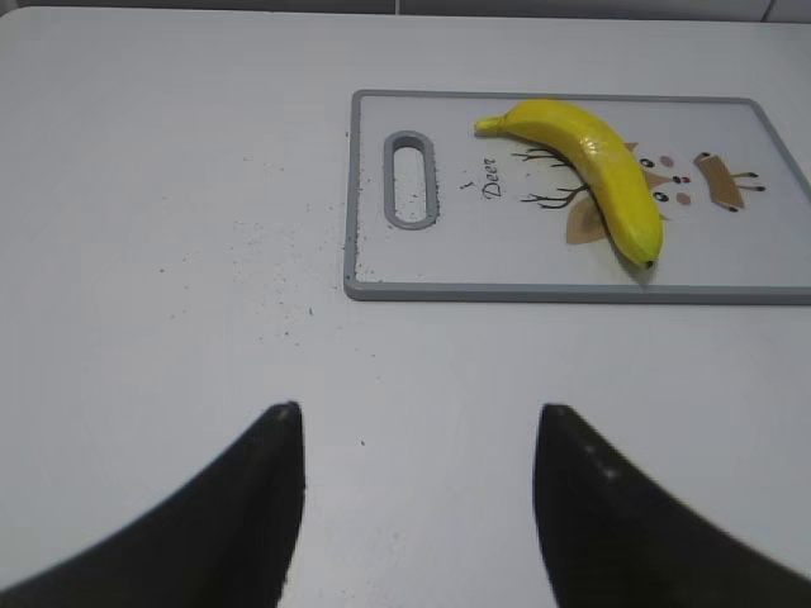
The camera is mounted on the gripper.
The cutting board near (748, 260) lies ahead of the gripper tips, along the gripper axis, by 12 inches.
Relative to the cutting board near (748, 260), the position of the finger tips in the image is lower.
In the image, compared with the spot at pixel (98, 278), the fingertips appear lower.
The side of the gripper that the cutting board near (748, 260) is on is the right.
